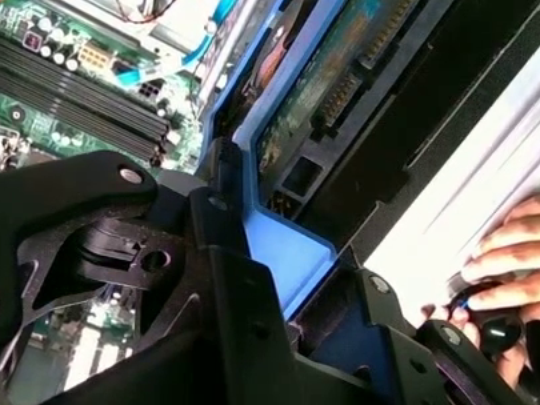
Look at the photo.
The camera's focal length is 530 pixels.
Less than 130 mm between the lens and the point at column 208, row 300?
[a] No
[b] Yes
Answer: [b]
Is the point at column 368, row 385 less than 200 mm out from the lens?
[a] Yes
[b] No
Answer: [a]
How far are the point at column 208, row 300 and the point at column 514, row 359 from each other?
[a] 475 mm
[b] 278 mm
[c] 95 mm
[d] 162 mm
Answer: [a]
